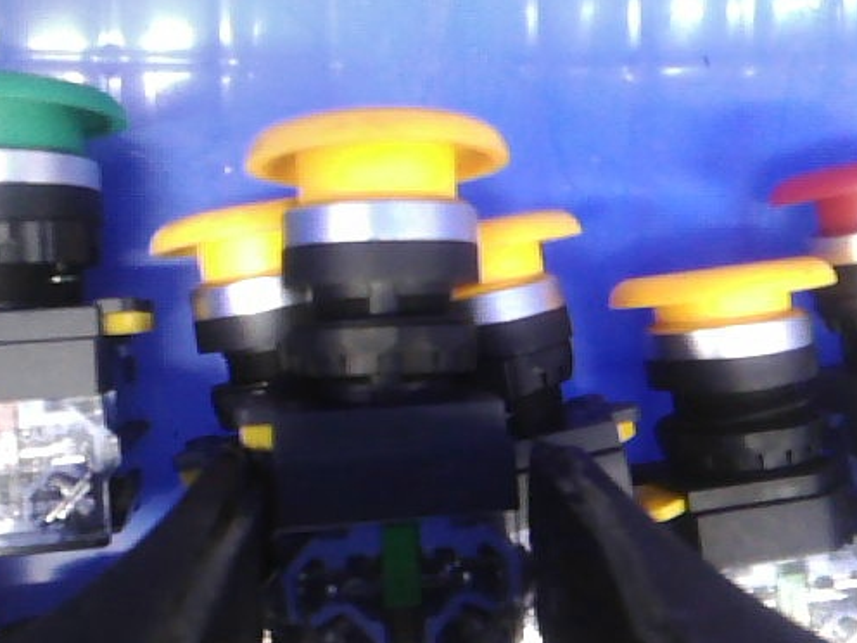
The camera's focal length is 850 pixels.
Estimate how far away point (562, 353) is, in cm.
14.7
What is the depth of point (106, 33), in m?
0.17
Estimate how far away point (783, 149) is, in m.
0.18
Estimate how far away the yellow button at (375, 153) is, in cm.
12.5
